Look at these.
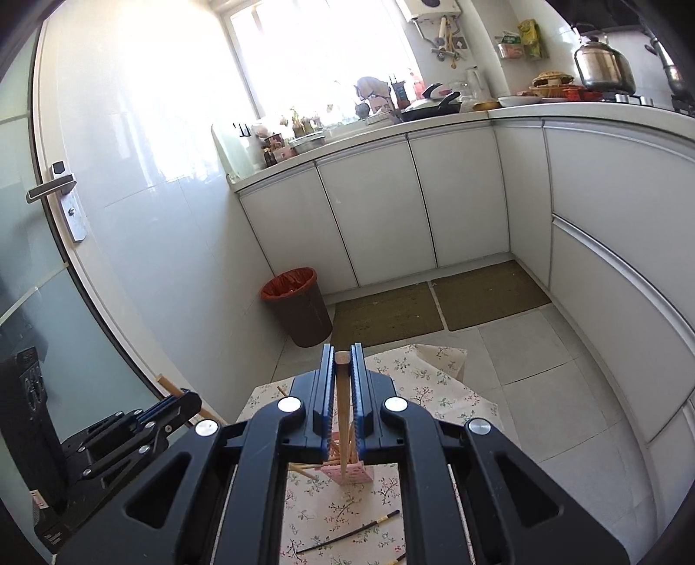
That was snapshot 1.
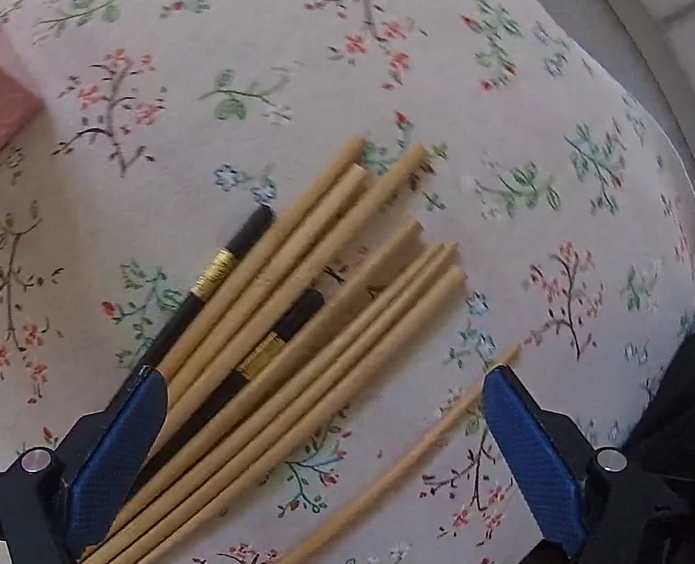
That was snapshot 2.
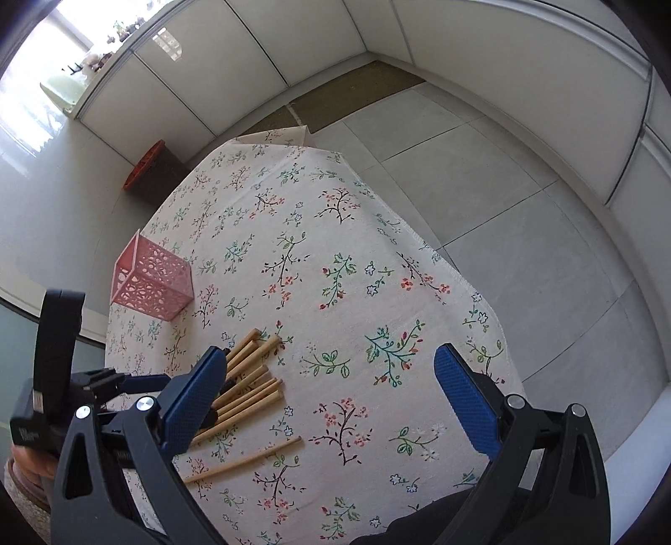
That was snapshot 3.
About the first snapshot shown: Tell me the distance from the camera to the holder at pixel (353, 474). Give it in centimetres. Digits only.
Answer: 36.7
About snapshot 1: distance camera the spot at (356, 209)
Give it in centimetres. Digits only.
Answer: 114.2
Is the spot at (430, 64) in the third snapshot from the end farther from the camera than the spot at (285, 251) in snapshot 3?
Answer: Yes.
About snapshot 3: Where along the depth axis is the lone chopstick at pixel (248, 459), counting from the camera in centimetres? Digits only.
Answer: 19.1
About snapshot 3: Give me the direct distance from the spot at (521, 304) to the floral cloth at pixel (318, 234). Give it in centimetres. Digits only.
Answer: 38.0
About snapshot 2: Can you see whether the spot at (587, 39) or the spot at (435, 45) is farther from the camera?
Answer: spot at (587, 39)
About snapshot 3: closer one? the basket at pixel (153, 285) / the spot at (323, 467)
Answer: spot at (323, 467)
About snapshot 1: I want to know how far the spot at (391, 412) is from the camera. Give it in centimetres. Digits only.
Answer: 7.4
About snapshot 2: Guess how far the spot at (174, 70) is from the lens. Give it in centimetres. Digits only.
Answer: 16.0
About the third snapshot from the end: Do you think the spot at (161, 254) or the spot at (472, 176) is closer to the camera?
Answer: spot at (161, 254)
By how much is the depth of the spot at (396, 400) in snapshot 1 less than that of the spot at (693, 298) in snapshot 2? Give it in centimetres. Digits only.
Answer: 14.9
